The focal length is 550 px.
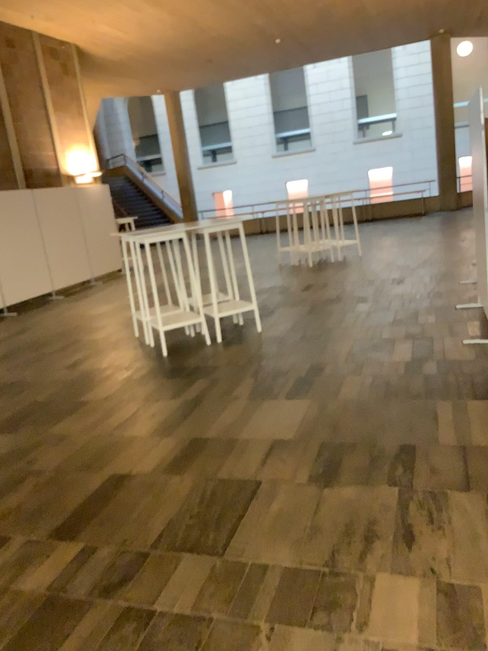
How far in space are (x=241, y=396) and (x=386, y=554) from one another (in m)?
2.00

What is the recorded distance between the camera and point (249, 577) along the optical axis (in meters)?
2.11

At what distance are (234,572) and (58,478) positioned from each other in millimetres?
1417

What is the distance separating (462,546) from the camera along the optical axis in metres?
2.12

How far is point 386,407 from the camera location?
3.48 metres

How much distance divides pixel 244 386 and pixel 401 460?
163cm

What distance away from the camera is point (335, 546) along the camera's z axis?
2.20 meters

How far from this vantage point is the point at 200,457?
10.3ft

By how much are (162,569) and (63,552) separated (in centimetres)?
52

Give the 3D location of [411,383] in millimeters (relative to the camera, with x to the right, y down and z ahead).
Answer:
(1170, 454, 3783)

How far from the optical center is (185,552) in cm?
231

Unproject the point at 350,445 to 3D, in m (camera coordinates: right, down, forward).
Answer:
(0.60, 0.71, 3.05)

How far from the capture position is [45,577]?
227cm

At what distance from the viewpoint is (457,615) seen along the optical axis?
1797 millimetres

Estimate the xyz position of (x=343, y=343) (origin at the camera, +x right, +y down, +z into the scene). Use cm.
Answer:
(89, 22, 486)

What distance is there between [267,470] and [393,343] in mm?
2183

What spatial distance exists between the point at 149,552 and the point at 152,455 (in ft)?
3.08

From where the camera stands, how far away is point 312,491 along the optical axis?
8.68 feet
